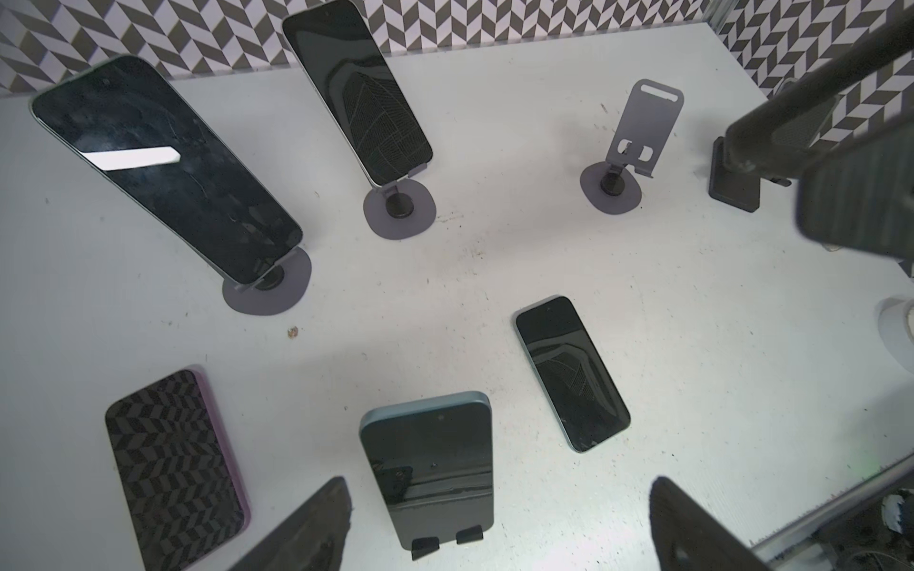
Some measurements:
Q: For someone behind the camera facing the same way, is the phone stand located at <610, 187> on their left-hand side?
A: no
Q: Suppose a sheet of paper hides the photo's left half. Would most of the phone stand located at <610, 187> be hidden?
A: no
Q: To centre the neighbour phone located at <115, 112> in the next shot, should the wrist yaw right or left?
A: left
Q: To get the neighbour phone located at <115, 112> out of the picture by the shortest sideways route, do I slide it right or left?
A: left
